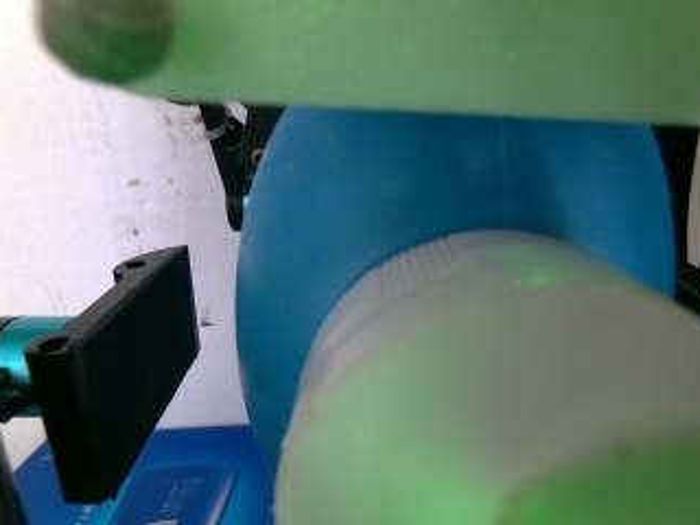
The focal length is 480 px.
the depth at the surface at (31, 66)? Tell me briefly.
I'd estimate 27.9 cm.
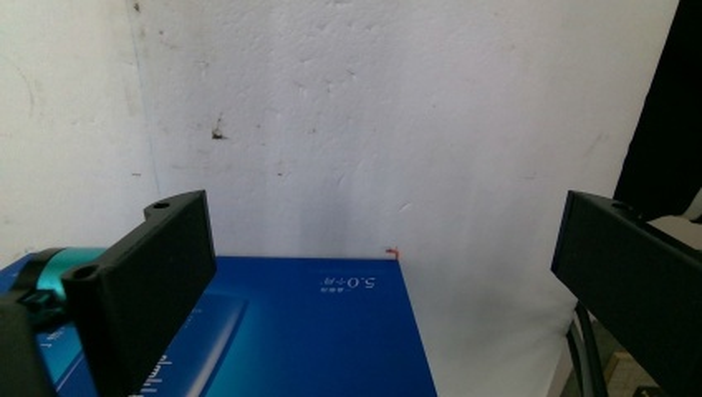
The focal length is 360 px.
the depth at the surface at (669, 53)? Tell me briefly.
I'd estimate 20.6 cm.
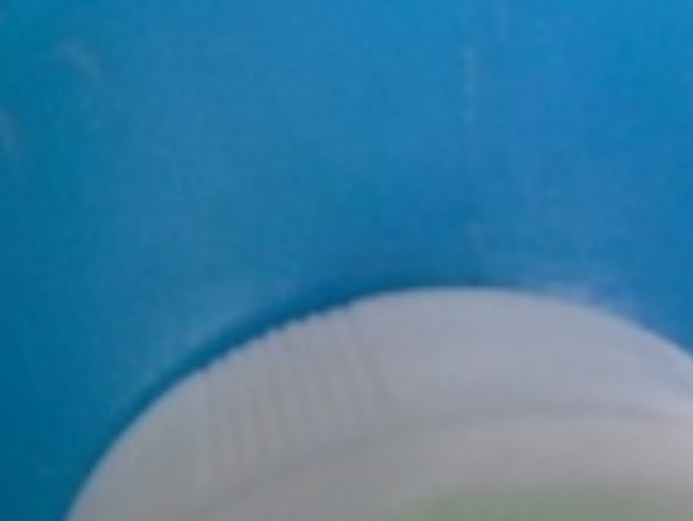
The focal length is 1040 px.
the depth at the surface at (346, 69)? Tell me briefly.
I'd estimate 7.9 cm.
